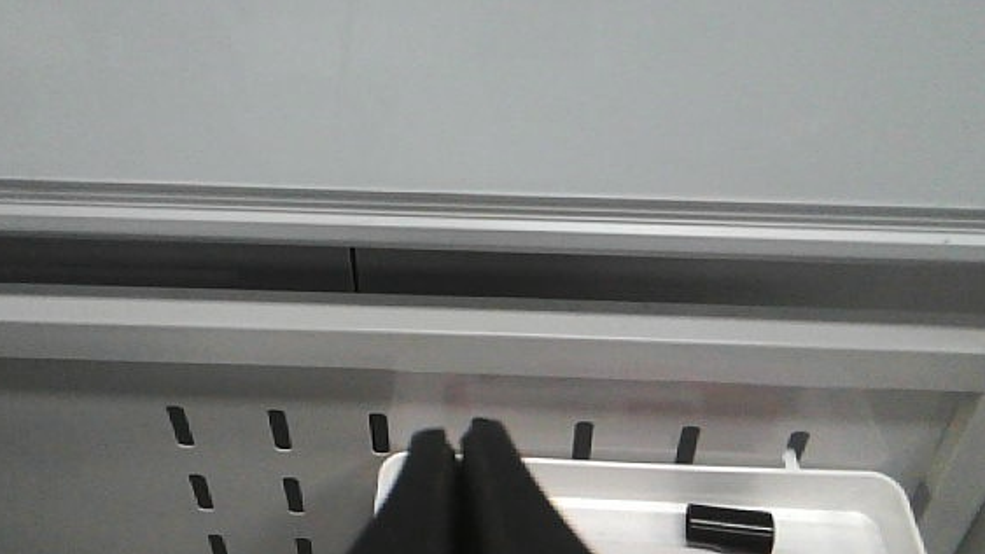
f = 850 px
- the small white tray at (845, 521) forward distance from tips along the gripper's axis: 0.181 metres
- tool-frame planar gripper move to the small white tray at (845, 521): right by 0.153 metres, then down by 0.146 metres
